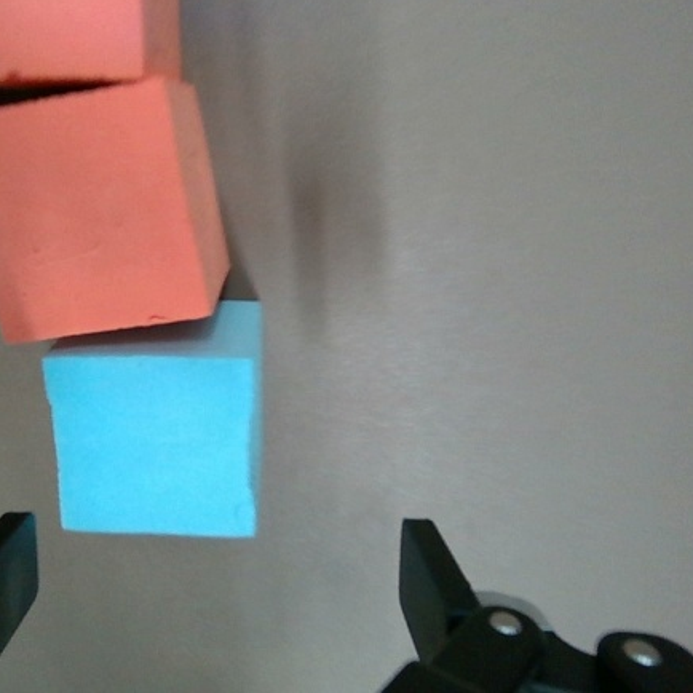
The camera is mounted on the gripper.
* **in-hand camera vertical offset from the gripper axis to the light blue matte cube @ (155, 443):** 1.0 inches up
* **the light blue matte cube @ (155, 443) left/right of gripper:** left
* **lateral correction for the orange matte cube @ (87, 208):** 1.3 inches to the left
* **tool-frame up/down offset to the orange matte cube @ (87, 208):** 3.5 inches up
